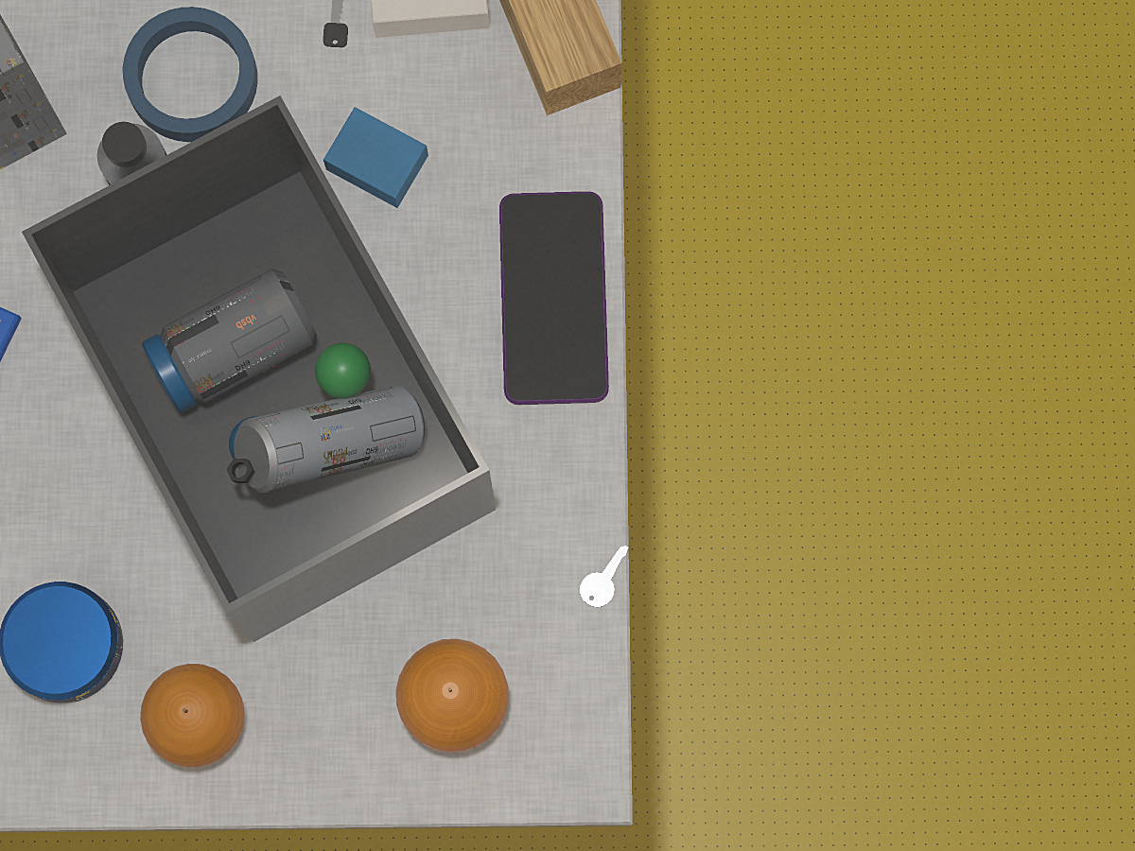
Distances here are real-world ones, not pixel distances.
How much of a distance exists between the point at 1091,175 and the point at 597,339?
1.044m

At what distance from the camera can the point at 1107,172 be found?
2.949 metres

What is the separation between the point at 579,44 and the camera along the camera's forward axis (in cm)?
206.0

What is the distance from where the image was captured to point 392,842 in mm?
2818

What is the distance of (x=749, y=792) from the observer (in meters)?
2.827

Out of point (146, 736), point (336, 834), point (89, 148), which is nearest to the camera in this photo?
point (146, 736)

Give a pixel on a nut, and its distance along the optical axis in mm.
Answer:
[234, 467], 1962 mm

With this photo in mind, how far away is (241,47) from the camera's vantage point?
2.096 m

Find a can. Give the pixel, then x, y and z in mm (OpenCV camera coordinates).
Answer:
(330, 438), at (-166, 9, 1972)

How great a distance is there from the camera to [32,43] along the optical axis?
2122 millimetres

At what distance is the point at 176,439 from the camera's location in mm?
2062

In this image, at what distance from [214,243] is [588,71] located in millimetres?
306

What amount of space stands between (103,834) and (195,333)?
0.958m

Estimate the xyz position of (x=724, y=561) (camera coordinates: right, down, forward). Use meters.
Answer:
(0.160, 0.139, 2.872)

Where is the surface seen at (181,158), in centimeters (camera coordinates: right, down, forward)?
(-26.6, -18.4, 193.5)

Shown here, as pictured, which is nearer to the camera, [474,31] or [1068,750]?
[474,31]

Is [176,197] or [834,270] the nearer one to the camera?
[176,197]

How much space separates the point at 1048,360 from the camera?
2911mm

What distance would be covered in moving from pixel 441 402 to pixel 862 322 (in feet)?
3.534
